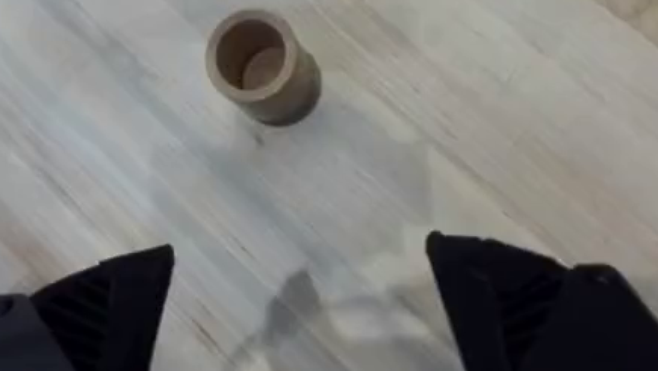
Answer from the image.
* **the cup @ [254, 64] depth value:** 15.1 inches.
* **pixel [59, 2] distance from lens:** 16.5 inches.
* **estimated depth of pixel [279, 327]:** 14.6 inches.
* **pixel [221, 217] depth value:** 15.1 inches.
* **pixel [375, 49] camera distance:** 15.0 inches.
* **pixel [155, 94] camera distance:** 15.8 inches.
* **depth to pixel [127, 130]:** 15.8 inches.
